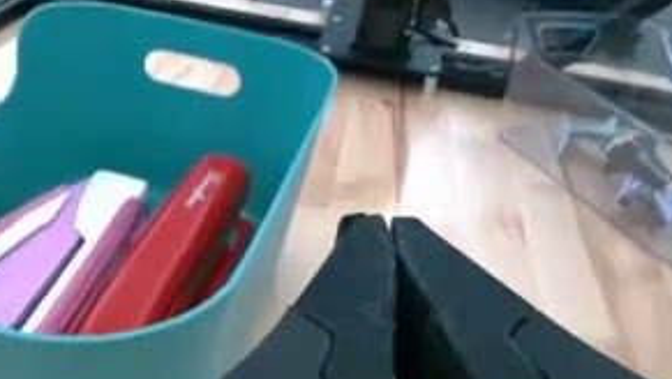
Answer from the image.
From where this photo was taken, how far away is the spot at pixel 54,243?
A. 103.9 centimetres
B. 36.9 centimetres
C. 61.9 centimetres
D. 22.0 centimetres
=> B.
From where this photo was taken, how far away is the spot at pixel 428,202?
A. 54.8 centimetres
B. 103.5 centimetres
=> A.
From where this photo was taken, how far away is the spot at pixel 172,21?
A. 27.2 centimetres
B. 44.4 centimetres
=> B.
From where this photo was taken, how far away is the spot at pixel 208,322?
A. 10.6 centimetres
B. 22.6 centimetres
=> B.
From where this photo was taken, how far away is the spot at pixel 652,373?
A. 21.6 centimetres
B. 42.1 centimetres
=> B.
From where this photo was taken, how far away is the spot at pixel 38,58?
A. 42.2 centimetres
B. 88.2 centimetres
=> A.
